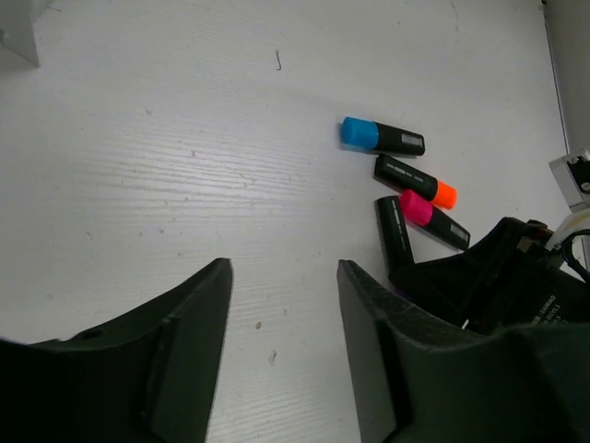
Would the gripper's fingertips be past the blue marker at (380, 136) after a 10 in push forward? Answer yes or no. yes
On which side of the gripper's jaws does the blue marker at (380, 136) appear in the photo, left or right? right
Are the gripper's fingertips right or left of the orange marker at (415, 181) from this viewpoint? left
